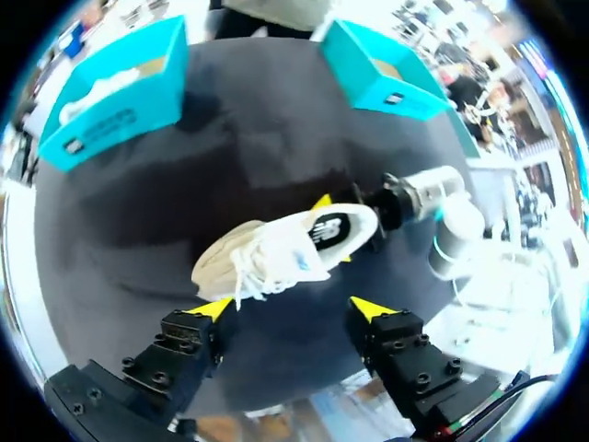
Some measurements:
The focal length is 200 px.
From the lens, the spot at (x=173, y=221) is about 30 cm away.
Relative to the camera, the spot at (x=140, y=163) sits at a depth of 28 cm.
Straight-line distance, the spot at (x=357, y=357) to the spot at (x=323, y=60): 81 cm.
